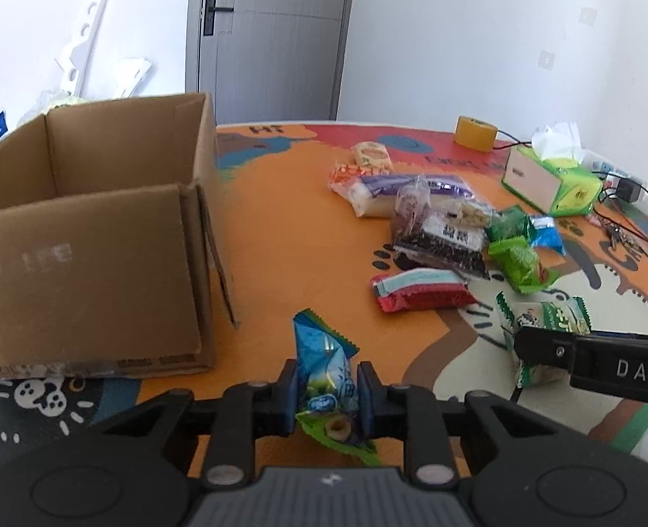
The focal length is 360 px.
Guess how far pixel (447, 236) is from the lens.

9.3 inches.

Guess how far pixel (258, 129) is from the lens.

20.7 inches.

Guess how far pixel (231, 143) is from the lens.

18.0 inches.

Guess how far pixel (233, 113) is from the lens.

69.8 inches.

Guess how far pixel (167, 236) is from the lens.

4.3 inches.

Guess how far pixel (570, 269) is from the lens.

11.3 inches.

